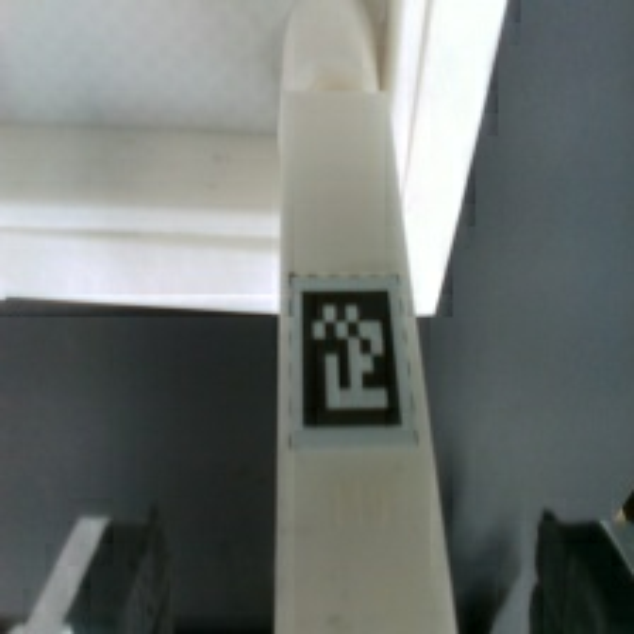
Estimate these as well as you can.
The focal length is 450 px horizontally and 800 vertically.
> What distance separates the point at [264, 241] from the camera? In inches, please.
6.5
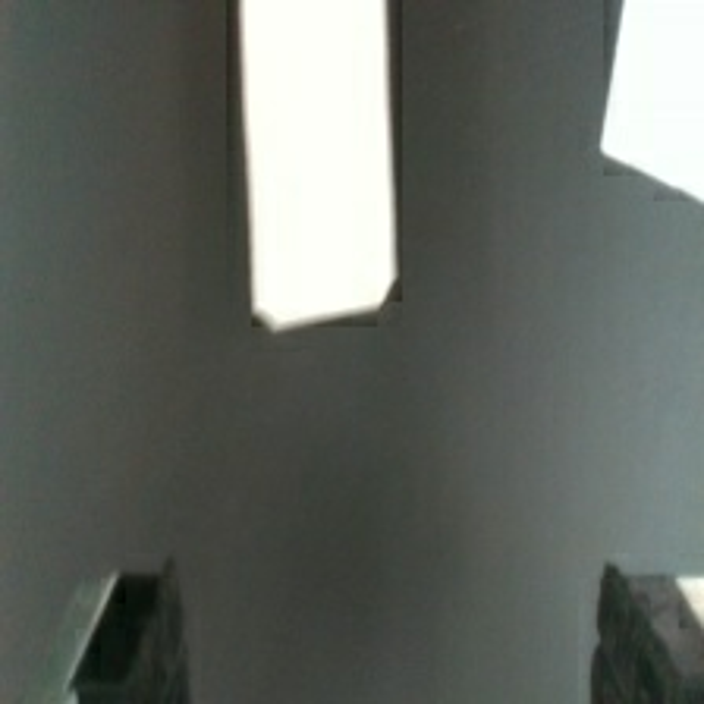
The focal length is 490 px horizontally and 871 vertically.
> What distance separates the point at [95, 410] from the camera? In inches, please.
5.3
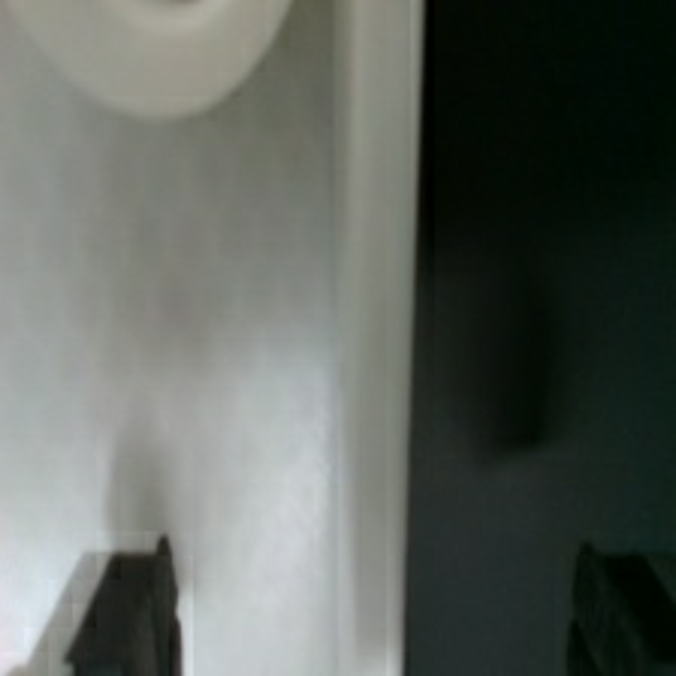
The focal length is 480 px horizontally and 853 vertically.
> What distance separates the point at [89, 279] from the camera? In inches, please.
3.5
